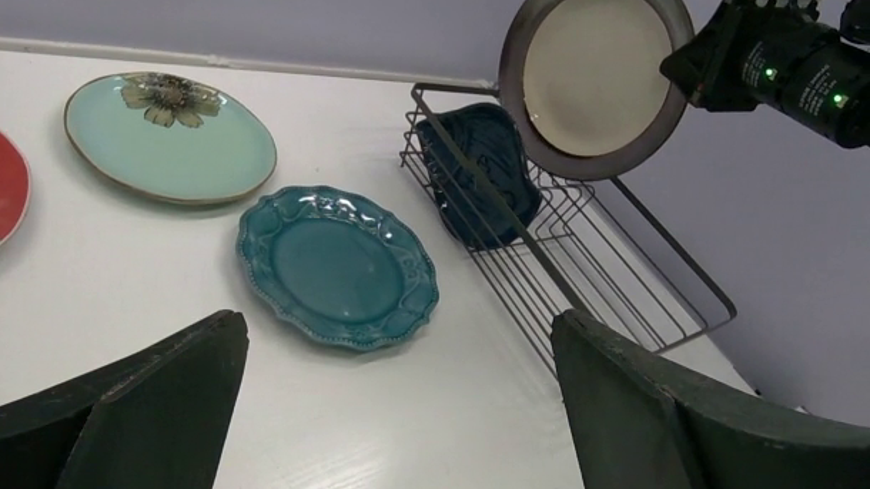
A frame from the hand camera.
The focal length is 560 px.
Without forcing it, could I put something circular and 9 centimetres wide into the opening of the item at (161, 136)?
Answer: Yes
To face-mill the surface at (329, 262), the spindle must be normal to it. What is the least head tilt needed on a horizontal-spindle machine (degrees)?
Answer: 89
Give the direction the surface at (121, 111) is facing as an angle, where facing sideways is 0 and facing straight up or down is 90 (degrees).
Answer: 82
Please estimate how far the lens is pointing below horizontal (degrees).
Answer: 37
